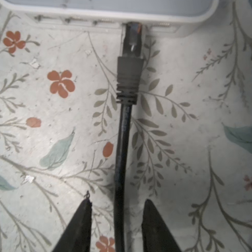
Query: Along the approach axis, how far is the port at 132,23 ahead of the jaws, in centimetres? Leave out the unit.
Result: 3
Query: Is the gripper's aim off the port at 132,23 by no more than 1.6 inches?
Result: No
